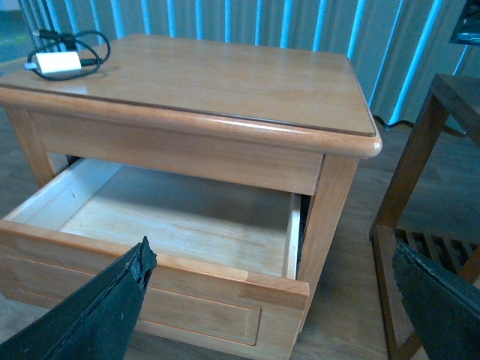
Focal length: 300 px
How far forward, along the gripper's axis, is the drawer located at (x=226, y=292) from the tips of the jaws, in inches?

roughly 4.5 in

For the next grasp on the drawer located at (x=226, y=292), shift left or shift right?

left

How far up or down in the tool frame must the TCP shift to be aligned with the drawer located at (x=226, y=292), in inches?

6.2 in down

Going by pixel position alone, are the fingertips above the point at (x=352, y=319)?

yes

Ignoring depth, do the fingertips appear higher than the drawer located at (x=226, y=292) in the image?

yes

